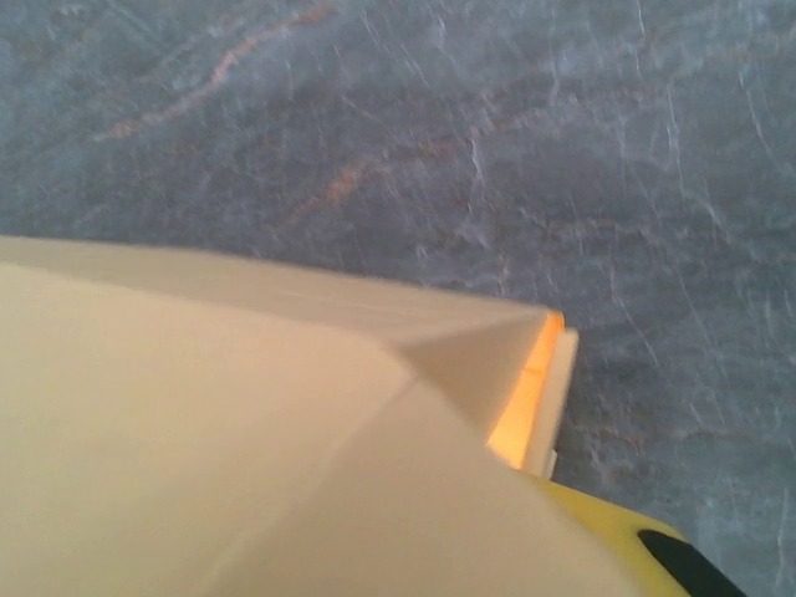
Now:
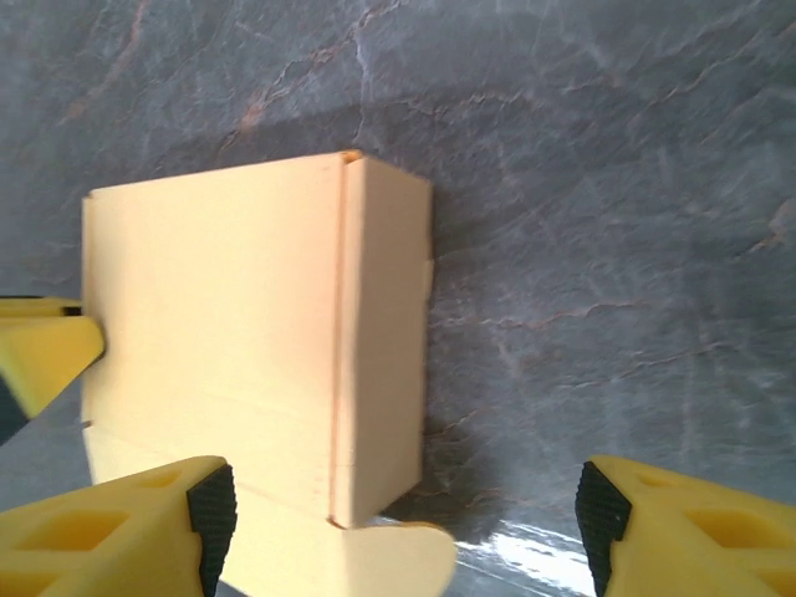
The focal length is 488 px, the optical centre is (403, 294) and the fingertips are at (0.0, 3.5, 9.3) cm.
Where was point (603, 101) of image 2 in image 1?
[716, 252]
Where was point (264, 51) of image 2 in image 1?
[368, 128]
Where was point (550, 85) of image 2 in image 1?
[666, 227]
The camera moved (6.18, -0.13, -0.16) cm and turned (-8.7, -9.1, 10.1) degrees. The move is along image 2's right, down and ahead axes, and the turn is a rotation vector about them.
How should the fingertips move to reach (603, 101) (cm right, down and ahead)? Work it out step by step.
In image 1: (716, 252)
Lens distortion: small
Corrected for the turn = (716, 252) rotated by (8.7, 9.1, -10.1) degrees = (831, 94)
Parallax in x = 831 - 603 = 228 px
Pixels from centre = 831 - 403 = 428 px
Depth = (focal length · move right - pixels from centre · move ahead) / parallax = (488 · 6.18 - 428 · (-0.16)) / 228 = (3015.84 - (-68.48)) / 228 = 3084.32 / 228 = 13.5 cm
Right of the camera = (x - centre x) · depth / focal length = (603 - 403) · 13.5 / 488 = 5.5 cm
Down from the camera = (y - centre y) · depth / focal length = (101 - 294) · 13.5 / 488 = -5.3 cm
Offset = (right, down, depth) - fingertips = (5.5, -5.3, 13.5) - (0.0, 3.5, 9.3) = (5.5, -8.8, 4.2) cm
Between the fingers? no
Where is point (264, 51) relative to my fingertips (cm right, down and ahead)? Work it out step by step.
In image 1: (368, 128)
Lens distortion: small
Corrected for the turn = (368, 128) rotated by (8.7, 9.1, -10.1) degrees = (408, 44)
Parallax in x = 408 - 264 = 144 px
Pixels from centre = 408 - 403 = 5 px
Depth = (focal length · move right - pixels from centre · move ahead) / parallax = (488 · 6.18 - 5 · (-0.16)) / 144 = (3015.84 - (-0.8)) / 144 = 3016.64 / 144 = 20.9 cm
Right of the camera = (x - centre x) · depth / focal length = (264 - 403) · 20.9 / 488 = -6.0 cm
Down from the camera = (y - centre y) · depth / focal length = (51 - 294) · 20.9 / 488 = -10.4 cm
Offset = (right, down, depth) - fingertips = (-6.0, -10.4, 20.9) - (0.0, 3.5, 9.3) = (-6.0, -13.9, 11.6) cm
Between the fingers? no
